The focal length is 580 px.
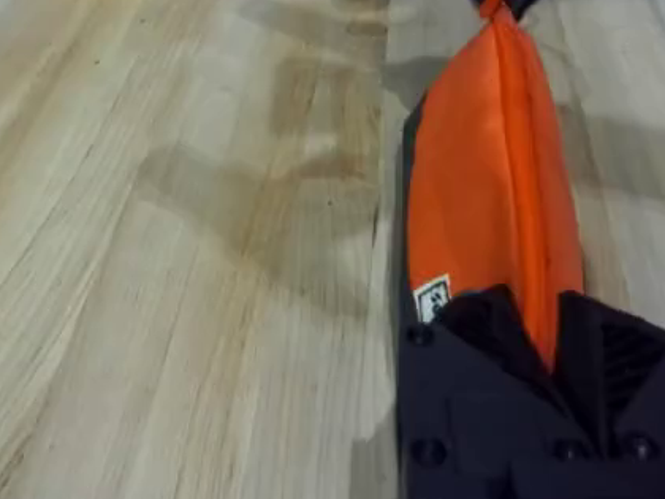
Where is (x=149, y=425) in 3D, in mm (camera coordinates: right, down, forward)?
(-77, 75, 254)

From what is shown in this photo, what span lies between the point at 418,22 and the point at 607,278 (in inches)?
9.81

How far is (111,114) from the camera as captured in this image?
37.3cm

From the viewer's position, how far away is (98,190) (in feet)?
1.098

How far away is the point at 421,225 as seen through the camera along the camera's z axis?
26.1 centimetres

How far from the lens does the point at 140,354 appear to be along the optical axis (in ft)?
0.900

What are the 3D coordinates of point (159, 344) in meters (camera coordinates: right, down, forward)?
(-0.080, 0.044, 0.277)

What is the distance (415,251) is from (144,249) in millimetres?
143

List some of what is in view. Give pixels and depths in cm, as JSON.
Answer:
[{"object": "orange fabric", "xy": [494, 175], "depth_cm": 22.1}]

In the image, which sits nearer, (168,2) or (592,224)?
(592,224)

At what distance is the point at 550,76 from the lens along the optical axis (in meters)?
0.402

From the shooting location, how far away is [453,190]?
0.792ft

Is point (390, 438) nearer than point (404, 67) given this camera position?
Yes

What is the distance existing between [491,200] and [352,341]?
10.0 cm

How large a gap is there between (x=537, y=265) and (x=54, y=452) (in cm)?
20.8

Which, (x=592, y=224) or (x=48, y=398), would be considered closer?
(x=48, y=398)

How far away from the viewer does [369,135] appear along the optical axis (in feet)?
1.193

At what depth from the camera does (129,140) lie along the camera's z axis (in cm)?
35.9
